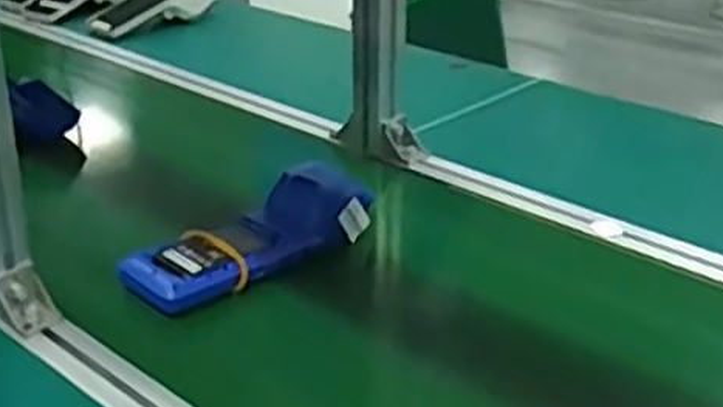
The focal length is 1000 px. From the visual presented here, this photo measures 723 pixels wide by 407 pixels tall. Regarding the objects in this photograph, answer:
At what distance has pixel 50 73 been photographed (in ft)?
5.211

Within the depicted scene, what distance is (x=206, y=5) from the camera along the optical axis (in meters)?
1.596

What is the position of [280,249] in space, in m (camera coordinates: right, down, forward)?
(-0.069, 0.040, 0.856)

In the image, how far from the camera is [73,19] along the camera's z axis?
5.364 feet

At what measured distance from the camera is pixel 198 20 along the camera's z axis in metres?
1.617

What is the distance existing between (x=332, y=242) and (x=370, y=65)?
0.756ft

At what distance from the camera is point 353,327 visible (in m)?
1.179

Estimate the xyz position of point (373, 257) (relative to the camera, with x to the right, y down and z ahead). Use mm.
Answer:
(14, 63, 1161)

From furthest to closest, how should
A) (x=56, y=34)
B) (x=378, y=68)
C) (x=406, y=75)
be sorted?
(x=56, y=34) → (x=406, y=75) → (x=378, y=68)

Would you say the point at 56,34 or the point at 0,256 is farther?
the point at 56,34

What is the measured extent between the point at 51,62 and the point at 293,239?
887 millimetres

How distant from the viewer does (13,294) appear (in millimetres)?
782

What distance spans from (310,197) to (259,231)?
0.055 m

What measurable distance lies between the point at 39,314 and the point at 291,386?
1.426 ft

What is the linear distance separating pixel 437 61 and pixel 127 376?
66.4 cm

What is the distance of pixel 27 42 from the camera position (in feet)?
4.990

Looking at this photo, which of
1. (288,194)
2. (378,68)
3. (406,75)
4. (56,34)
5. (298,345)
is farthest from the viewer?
(56,34)

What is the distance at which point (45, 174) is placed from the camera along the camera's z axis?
1.092m

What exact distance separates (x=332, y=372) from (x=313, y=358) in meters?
0.029

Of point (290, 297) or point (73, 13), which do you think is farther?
point (73, 13)

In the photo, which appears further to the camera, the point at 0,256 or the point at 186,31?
the point at 186,31

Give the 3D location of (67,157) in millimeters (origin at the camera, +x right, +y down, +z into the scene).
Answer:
(-334, -53, 1126)

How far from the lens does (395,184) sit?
3.638 feet
